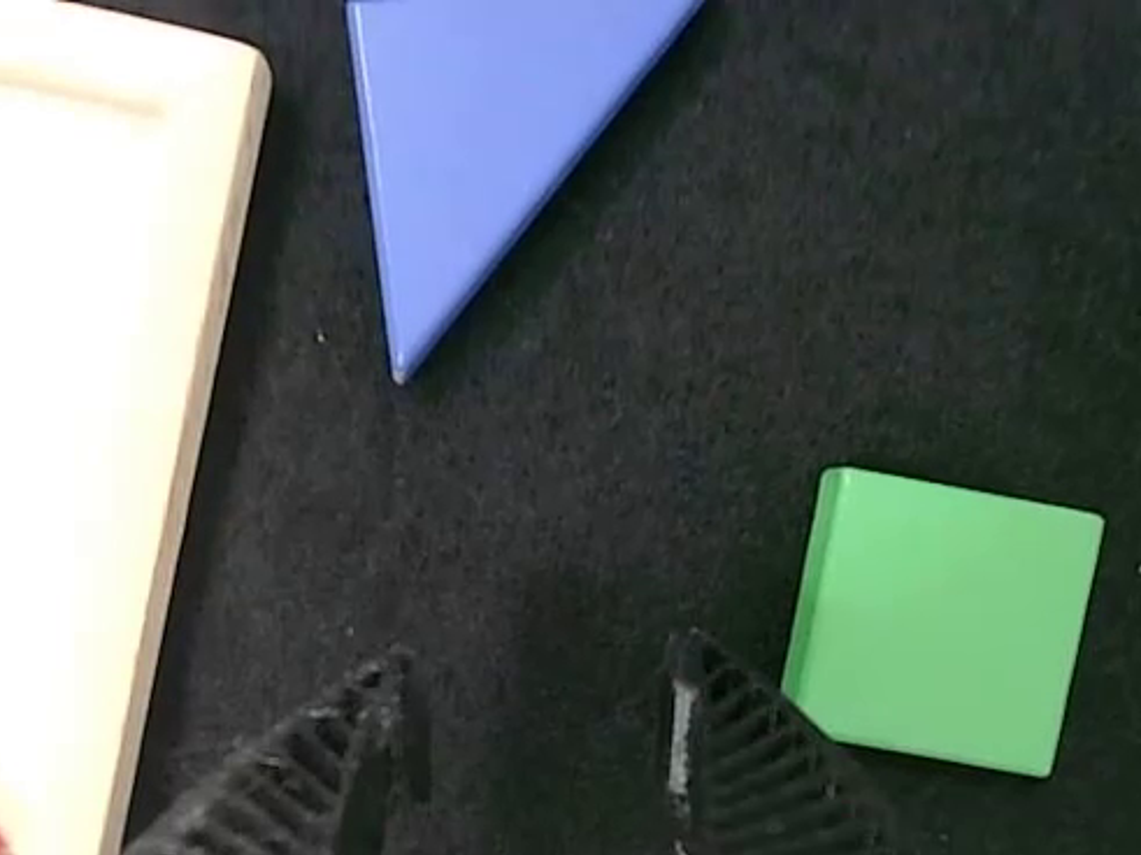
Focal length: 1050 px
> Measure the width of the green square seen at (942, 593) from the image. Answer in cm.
3.6 cm
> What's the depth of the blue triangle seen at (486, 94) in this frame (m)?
0.134 m
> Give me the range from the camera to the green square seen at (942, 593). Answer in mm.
138 mm
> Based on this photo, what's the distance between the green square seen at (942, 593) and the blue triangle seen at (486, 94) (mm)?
87 mm
